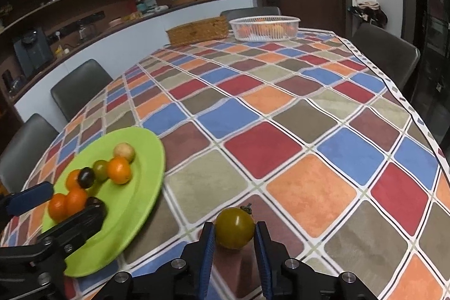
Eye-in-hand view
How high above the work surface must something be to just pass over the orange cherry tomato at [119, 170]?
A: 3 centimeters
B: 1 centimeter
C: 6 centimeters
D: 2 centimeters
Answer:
A
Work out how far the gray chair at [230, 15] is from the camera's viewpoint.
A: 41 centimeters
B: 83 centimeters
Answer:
B
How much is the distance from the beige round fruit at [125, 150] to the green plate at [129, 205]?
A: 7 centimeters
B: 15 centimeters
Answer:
A
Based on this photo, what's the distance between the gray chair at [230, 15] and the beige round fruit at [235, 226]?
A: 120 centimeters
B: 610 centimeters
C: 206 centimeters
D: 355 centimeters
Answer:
A
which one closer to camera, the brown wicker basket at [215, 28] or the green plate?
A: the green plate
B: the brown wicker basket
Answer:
A
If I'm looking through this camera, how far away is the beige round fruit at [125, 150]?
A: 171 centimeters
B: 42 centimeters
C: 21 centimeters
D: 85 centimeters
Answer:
C
